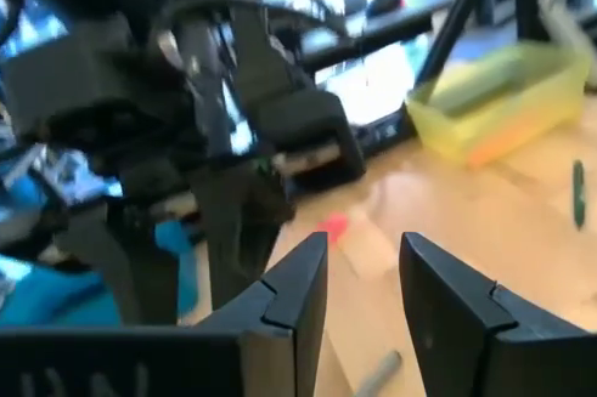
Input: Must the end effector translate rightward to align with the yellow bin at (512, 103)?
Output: Yes
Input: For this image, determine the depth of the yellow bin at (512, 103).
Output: Roughly 16.6 in.
